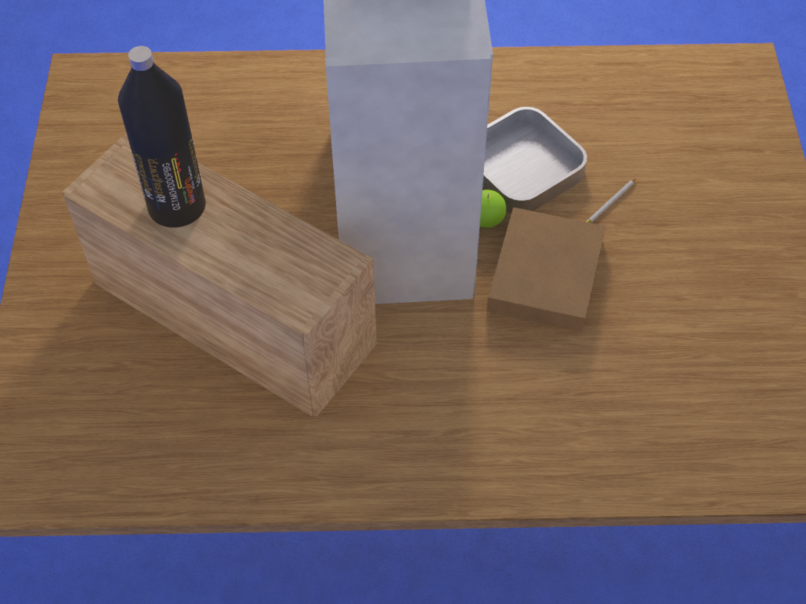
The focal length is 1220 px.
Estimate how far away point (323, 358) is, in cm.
181.5
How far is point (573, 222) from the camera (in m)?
2.078
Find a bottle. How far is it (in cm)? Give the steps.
Pixel: (160, 142)
Endpoints: (130, 144), (190, 128)
Span in the image = sqrt((190 - 130)^2 + (144 - 128)^2) = 62 px
Actual span ≈ 8.6 cm
Distance = focal length * actual span / span in the image = 1220 * 8.6 / 62 = 169.2 cm
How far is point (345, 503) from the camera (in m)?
1.825
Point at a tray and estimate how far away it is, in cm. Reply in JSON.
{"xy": [530, 159], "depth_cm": 221.0}
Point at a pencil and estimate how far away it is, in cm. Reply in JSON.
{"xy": [611, 201], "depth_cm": 214.6}
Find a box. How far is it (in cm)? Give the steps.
Pixel: (546, 269)
Endpoints: (499, 258), (593, 279)
Span in the image = sqrt((593 - 499)^2 + (279 - 258)^2) = 96 px
Actual span ≈ 15.9 cm
Distance = focal length * actual span / span in the image = 1220 * 15.9 / 96 = 202.1 cm
